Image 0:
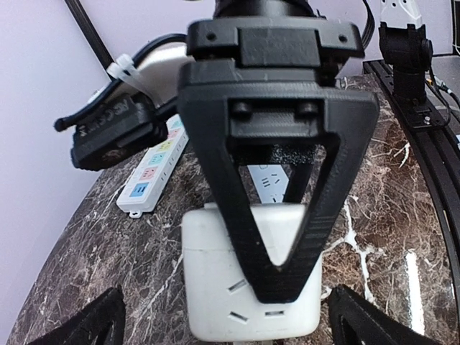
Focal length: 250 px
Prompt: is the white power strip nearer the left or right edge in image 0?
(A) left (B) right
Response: A

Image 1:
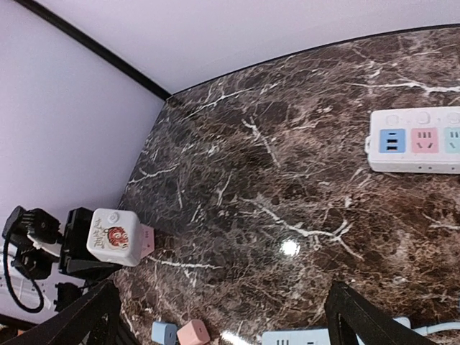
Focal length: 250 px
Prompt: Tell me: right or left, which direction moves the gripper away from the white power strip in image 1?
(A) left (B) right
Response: A

